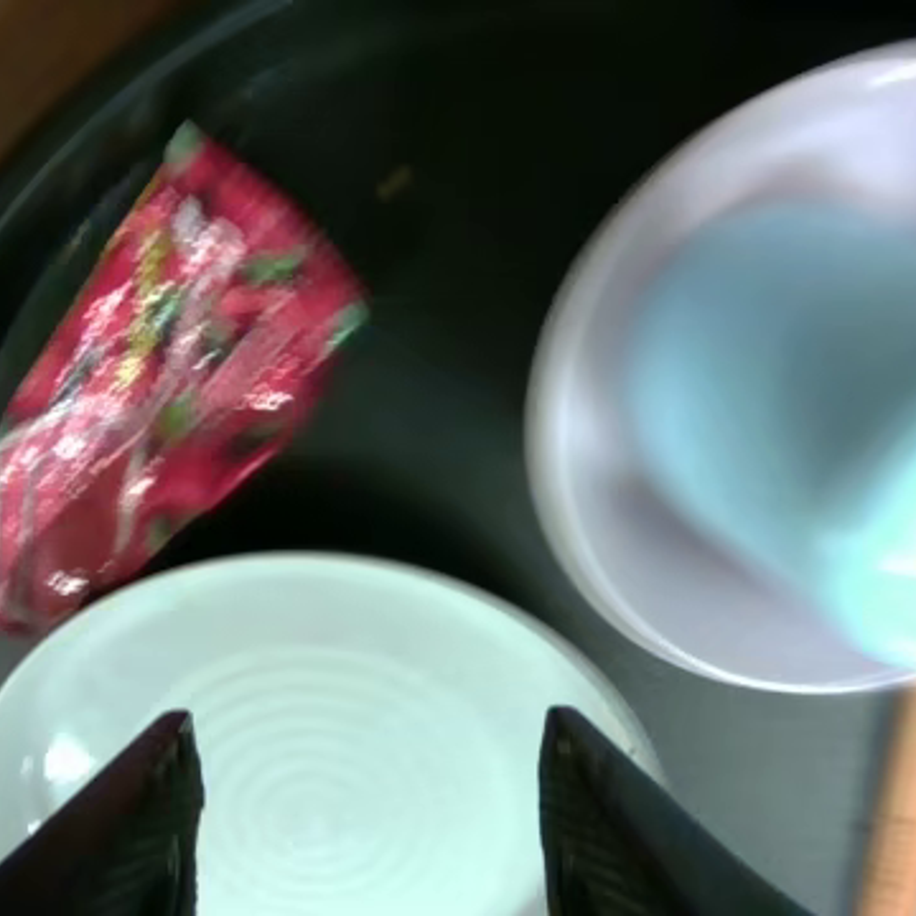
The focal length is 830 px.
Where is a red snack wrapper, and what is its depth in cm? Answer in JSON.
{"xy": [166, 393], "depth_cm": 18.7}
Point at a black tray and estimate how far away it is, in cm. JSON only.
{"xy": [522, 100], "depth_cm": 17.8}
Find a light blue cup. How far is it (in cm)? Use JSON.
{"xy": [914, 410], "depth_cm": 10.8}
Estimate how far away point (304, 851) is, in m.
0.243
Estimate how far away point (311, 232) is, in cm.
18.8
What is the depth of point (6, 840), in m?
0.229
